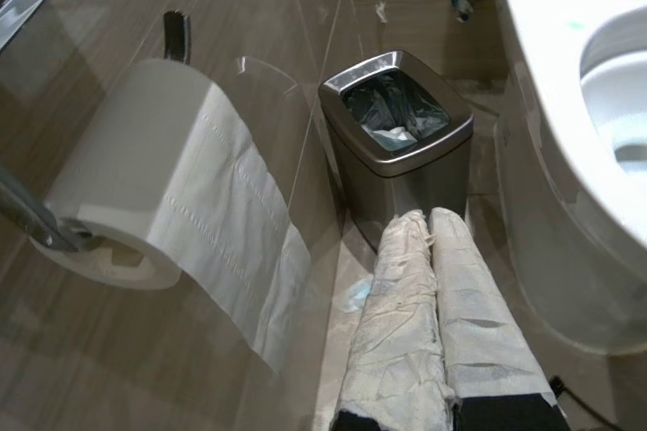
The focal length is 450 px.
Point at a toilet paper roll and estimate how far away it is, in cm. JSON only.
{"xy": [166, 185], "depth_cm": 20.7}
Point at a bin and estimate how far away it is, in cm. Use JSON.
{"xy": [399, 117], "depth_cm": 81.6}
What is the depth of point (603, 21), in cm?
53.8
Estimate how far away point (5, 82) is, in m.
0.217
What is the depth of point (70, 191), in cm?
18.8
